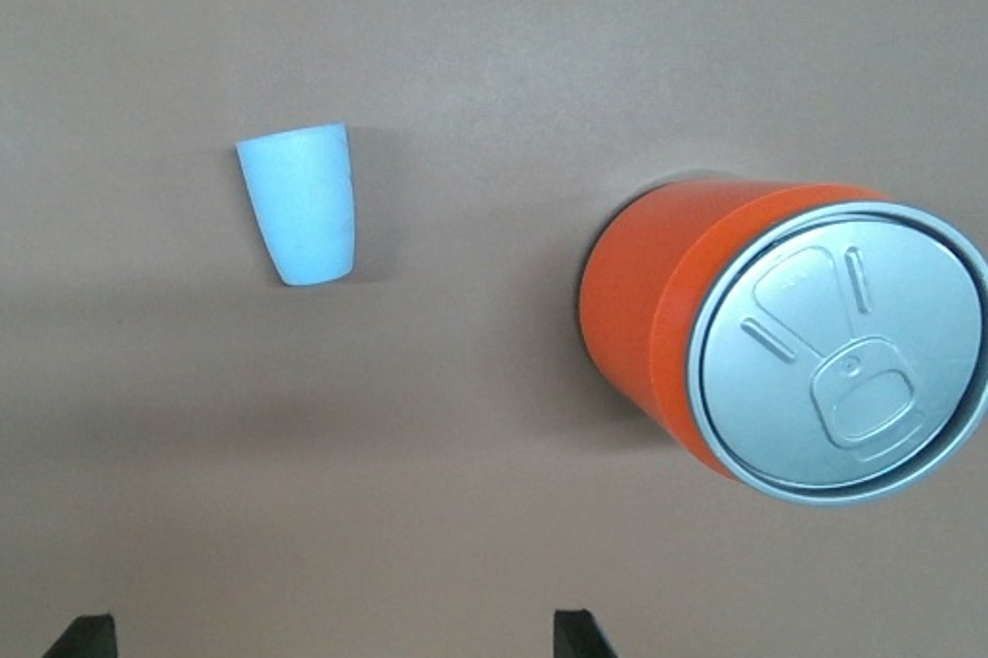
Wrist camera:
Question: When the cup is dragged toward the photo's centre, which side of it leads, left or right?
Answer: right

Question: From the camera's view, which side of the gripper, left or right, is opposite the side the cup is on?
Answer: right

